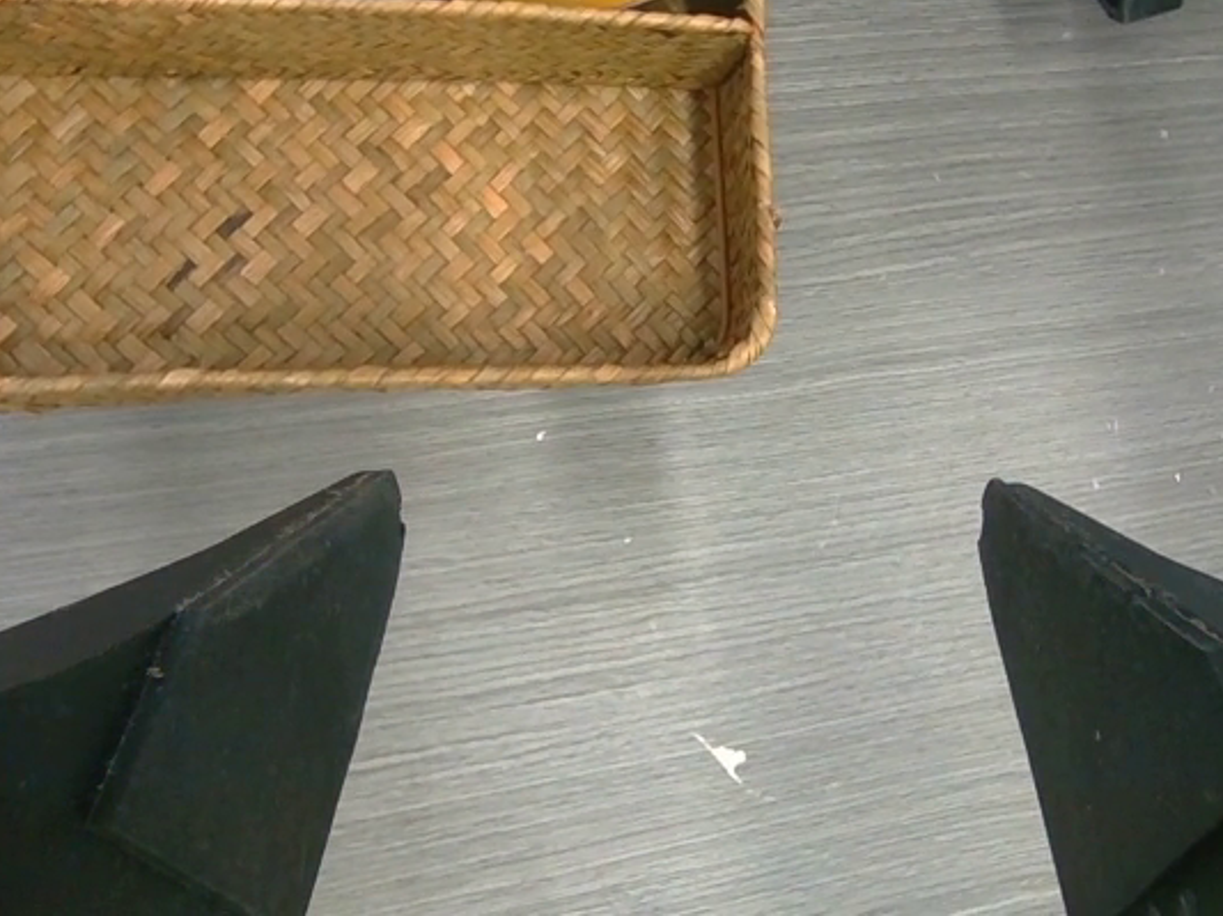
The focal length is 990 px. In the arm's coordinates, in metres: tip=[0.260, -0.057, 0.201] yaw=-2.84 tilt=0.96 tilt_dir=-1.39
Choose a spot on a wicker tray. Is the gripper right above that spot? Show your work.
Wicker tray: pixel (154, 191)
Where the gripper would land: (592, 466)
Error right in the image: about -0.140 m
Error up in the image: about 0.086 m
Image right, in the arm's axes = (cos(yaw), sin(yaw)) = (cos(-2.84), sin(-2.84)) = (-0.955, -0.297)
Image up, in the arm's axes = (-sin(yaw), cos(yaw)) = (0.297, -0.955)
Move = error right * image right + error up * image up = -0.140 * (-0.955, -0.297) + 0.086 * (0.297, -0.955) = (0.159, -0.041) m
New position = tip + move = (0.260, -0.057) + (0.159, -0.041) = (0.419, -0.098) m
Distance to move = sqrt(0.159^2 + (-0.041)^2) = 0.164 m
Lined up (within 0.02 m)? 0.164 >= 0.02, so no
